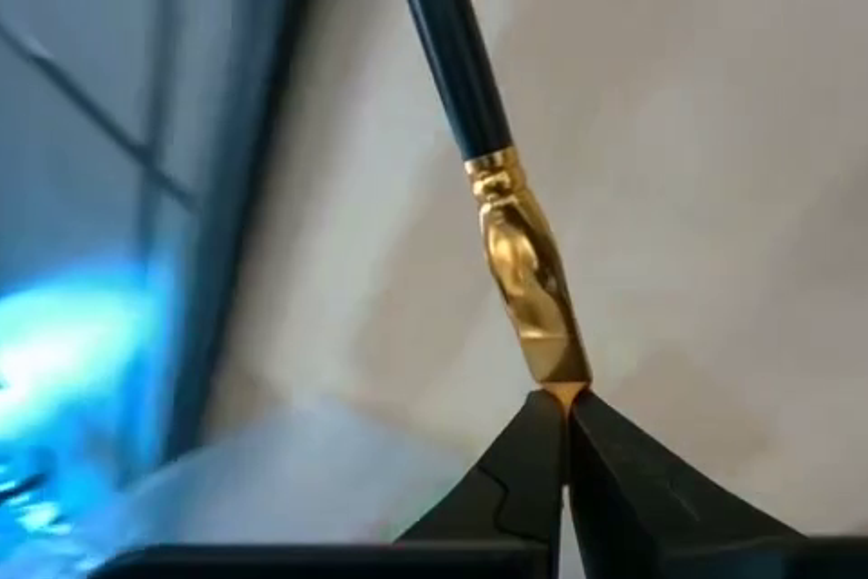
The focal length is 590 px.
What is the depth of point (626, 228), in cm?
16.0
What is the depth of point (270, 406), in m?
0.304
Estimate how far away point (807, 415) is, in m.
0.157
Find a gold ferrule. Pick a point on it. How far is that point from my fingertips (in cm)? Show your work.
Where the fingertips would meet: at (575, 422), depth ≈ 10.9 cm
Gold ferrule: at (523, 256), depth ≈ 9.1 cm
Ahead = object depth − fingertip depth = 9.1 − 10.9 = -1.8 cm
Right of the fingertips ≈ -1.0 cm
Down from the fingertips ≈ -2.9 cm
Distance = √(ahead² + right² + down²) = √((-1.8)² + (-1.0)² + (-2.9)²) = 3.6 cm
